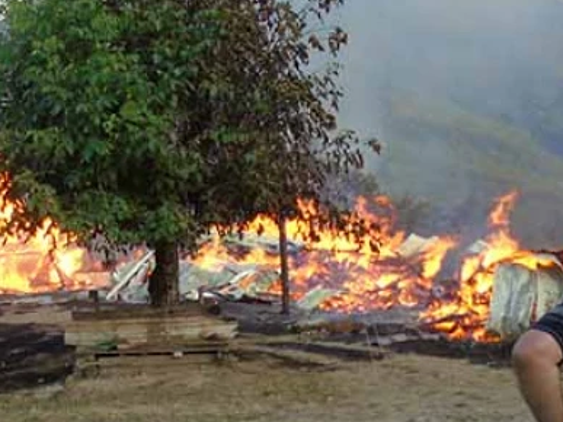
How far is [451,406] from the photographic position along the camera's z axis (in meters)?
12.5

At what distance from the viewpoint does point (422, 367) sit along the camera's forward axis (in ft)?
52.1

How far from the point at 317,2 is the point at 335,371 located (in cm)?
557

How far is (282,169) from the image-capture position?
1630 centimetres

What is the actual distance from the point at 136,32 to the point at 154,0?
1.85 ft

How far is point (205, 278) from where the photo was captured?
30.0 metres

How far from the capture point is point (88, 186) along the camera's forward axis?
1560cm

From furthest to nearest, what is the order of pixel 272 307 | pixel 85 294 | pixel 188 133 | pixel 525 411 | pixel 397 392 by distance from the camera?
pixel 85 294 → pixel 272 307 → pixel 188 133 → pixel 397 392 → pixel 525 411

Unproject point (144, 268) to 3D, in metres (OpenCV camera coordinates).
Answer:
(-3.72, 1.58, 29.70)

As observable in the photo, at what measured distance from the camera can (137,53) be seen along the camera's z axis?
50.7 ft

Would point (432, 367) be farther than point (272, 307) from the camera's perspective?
No

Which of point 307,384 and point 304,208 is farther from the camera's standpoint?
point 304,208

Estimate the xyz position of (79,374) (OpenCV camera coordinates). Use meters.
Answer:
(-2.96, 2.40, 15.91)

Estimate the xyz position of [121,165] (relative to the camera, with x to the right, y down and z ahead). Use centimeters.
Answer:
(-227, -64, 1555)

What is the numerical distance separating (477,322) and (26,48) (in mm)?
9582

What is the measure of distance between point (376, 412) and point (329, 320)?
9227 millimetres

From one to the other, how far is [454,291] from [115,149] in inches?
481

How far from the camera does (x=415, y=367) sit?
15.9 m

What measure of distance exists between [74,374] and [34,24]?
5046 mm

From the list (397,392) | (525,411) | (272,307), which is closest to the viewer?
(525,411)

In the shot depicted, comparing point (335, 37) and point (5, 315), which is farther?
point (5, 315)

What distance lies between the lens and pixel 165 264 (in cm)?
1711

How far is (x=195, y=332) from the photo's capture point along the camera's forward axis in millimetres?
16675
